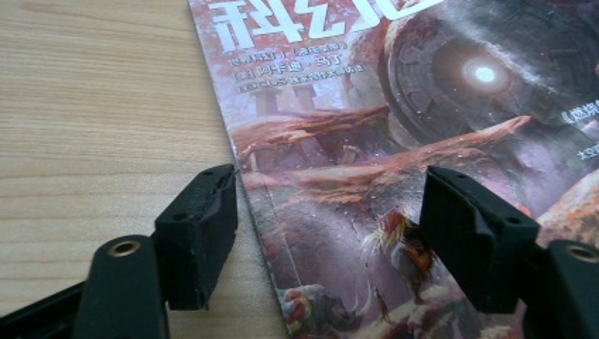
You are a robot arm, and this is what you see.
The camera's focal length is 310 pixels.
Checking: how far is the surface at 421,239 from the surface at 403,81? -> Estimated: 3.1 inches.
Who's closer to the camera, the surface at 375,194 or the surface at 421,239? -> It's the surface at 421,239.
What depth would a depth sensor at the camera report for the surface at 390,199? -> I'd estimate 4.4 inches.
Need the closer of the surface at 163,143 and the surface at 375,280 to the camera. -> The surface at 375,280 is closer to the camera.
In this picture, how far from the camera is the surface at 403,81? -> Looks like 5.5 inches.
Range to the surface at 75,122? -> Roughly 4.8 inches.
